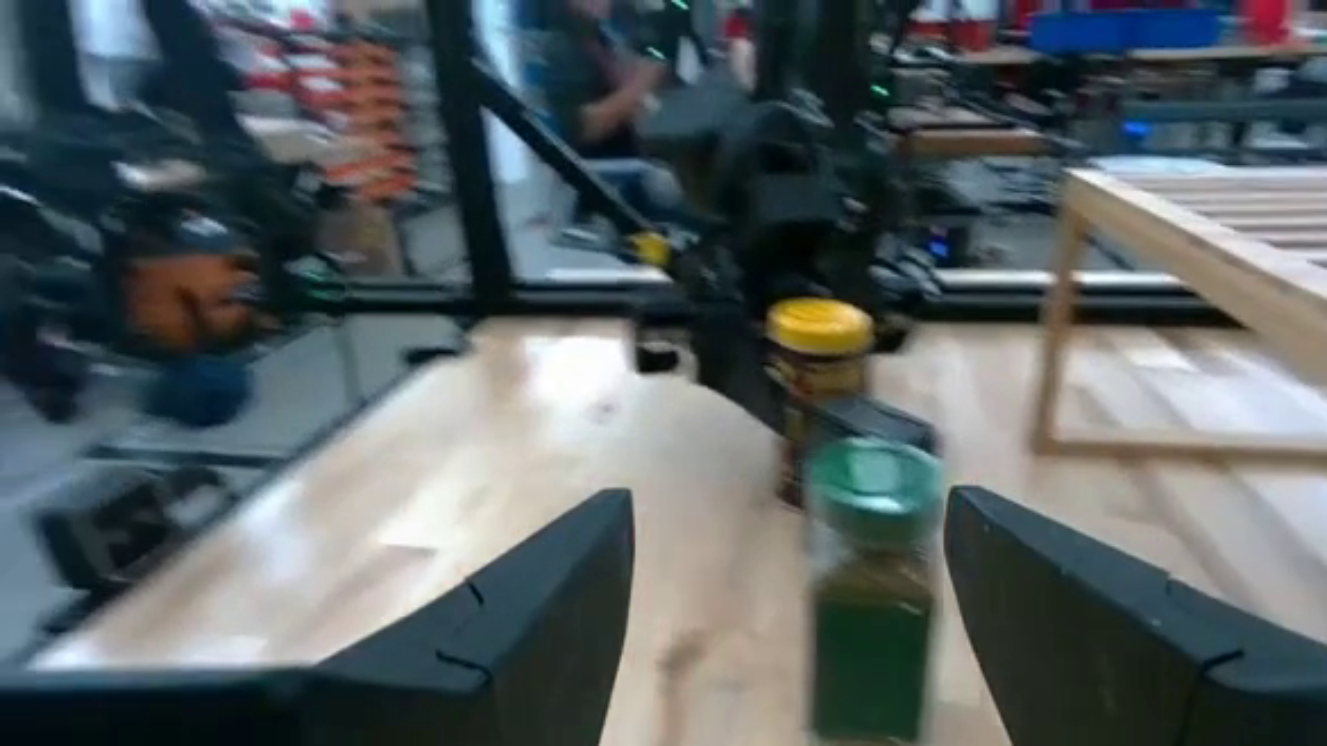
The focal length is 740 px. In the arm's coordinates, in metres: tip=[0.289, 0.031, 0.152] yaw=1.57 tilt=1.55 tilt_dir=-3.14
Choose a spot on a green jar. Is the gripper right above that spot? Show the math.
Green jar: at (874, 595)
Spot straight below the gripper: below the image
Offset right in the image ≈ 0.036 m
Offset up in the image ≈ 0.098 m
Image right, in the arm's axes = (cos(yaw), sin(yaw)) = (cos(1.57), sin(1.57)) = (0.001, 1.000)
Image up, in the arm's axes = (-sin(yaw), cos(yaw)) = (-1.000, 0.001)
Move = offset right · image right + offset up · image up = 0.036 · (0.001, 1.000) + 0.098 · (-1.000, 0.001) = (-0.098, 0.036) m
Goal = tip + move = (0.289, 0.031) + (-0.098, 0.036) = (0.191, 0.067) m
Distance to move = √((-0.098)² + 0.036²) = 0.104 m
Lined up (within 0.02 m)? 0.104 ≥ 0.02, so no
